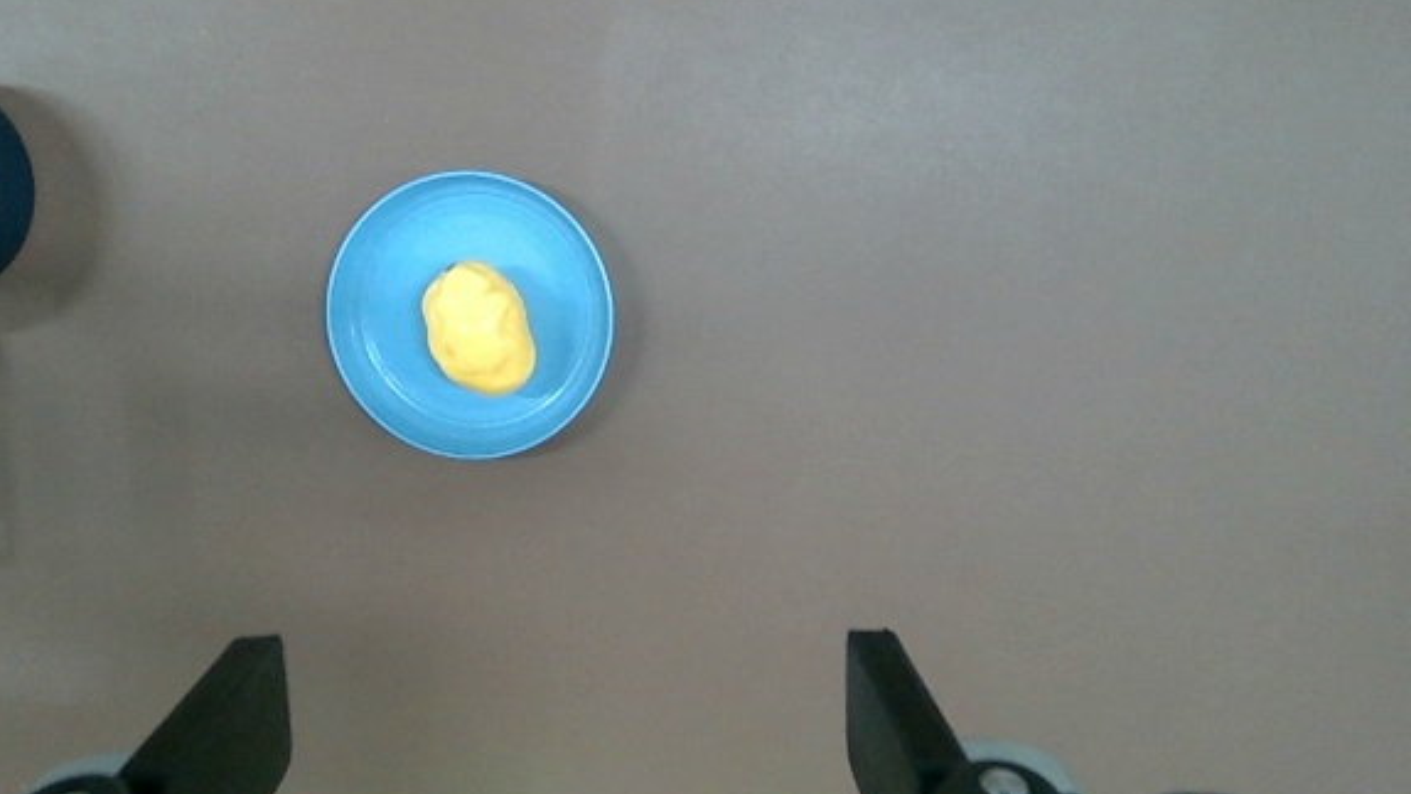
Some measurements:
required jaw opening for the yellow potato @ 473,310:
2.6 inches.
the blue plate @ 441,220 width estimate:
7.8 inches.
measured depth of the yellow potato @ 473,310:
24.2 inches.
